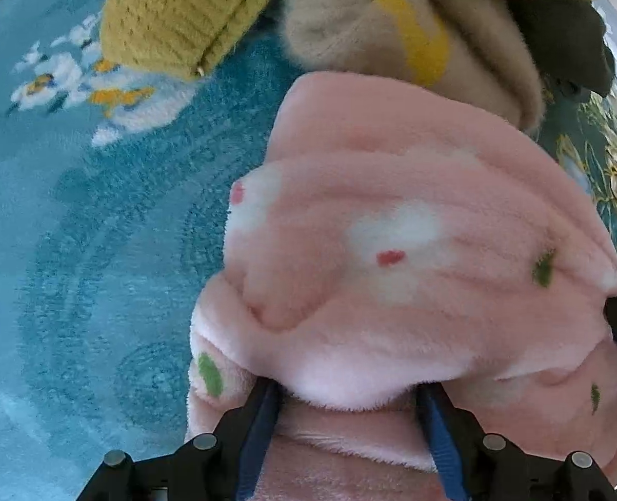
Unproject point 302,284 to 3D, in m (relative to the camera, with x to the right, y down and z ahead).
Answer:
(-0.002, 0.010, 0.098)

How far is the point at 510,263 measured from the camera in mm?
96

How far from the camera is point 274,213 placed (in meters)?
0.107

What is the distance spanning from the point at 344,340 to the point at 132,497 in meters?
0.074

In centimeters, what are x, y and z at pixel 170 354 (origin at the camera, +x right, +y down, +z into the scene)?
(-6.9, 4.8, 14.1)

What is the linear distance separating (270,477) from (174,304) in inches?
3.57

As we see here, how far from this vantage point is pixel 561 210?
0.342 ft

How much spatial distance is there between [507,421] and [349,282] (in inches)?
3.13

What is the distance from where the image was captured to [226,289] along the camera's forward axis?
0.345ft

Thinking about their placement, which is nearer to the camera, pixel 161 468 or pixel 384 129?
pixel 161 468

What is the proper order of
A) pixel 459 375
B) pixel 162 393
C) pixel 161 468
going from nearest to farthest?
pixel 161 468, pixel 459 375, pixel 162 393

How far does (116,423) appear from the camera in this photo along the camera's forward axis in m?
0.131

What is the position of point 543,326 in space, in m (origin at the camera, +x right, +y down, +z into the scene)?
(0.086, 0.025, 0.091)

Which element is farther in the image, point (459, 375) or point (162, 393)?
point (162, 393)

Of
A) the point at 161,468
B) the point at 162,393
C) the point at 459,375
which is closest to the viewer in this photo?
the point at 161,468

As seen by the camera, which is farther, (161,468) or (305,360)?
(305,360)

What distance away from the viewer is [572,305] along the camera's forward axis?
9.7 centimetres

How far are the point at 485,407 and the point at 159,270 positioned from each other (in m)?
0.153

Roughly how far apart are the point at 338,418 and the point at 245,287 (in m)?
0.053

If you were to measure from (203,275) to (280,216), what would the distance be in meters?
0.061

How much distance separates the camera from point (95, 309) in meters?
0.136

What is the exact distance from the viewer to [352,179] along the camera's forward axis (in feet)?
0.338

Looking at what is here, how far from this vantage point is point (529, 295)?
0.095m
